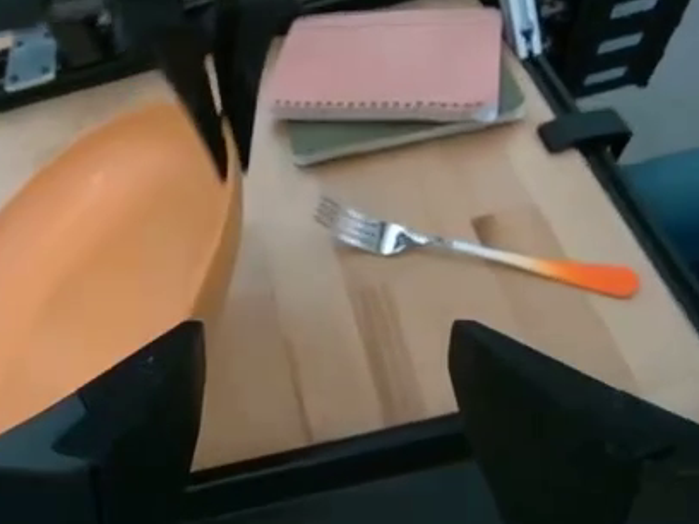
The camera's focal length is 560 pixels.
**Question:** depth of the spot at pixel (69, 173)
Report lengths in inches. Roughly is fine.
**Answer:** 12

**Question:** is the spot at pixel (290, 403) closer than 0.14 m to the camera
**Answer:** No.

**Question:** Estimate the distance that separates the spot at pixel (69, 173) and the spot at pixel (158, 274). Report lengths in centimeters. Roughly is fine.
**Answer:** 11

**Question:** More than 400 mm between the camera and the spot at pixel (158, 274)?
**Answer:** No.

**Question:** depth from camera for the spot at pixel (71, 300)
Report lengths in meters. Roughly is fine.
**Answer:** 0.27

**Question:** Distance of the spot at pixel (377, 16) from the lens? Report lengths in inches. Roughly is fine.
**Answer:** 19

